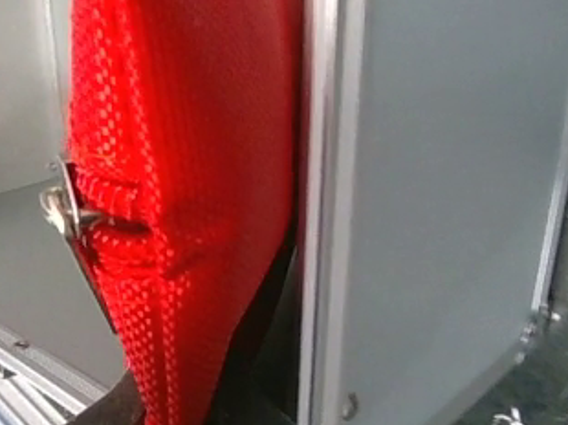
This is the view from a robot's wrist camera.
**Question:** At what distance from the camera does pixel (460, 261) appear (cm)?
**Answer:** The z-distance from the camera to pixel (460, 261) is 17.2 cm.

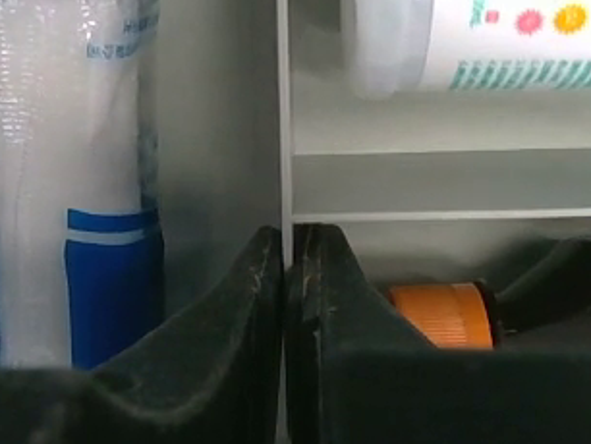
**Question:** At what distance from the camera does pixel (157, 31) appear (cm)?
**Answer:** The z-distance from the camera to pixel (157, 31) is 14.2 cm.

